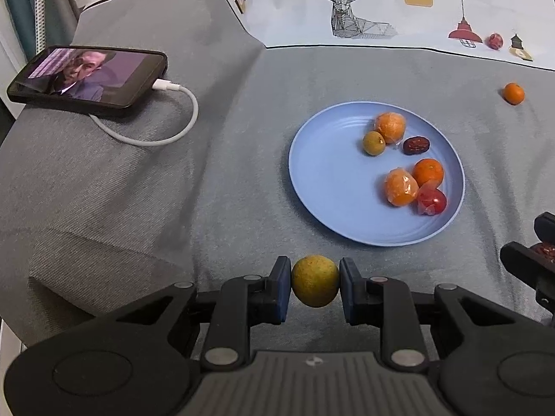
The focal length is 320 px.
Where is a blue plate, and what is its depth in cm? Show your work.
Position in the image: (326, 176)
Edge pixels: (294, 138), (459, 210)
Size in pixels = sqrt((459 - 294)**2 + (210 - 138)**2) = 180 px
Actual size ~ 19.9 cm
Distance from the camera = focal length * actual size / size in pixels = 320 * 19.9 / 180 = 35.4 cm
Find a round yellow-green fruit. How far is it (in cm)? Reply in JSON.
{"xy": [315, 285], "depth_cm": 12.7}
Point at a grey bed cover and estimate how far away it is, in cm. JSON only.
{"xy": [134, 202], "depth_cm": 19.7}
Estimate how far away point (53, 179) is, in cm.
16.1
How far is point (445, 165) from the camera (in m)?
0.358
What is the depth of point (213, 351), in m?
0.061
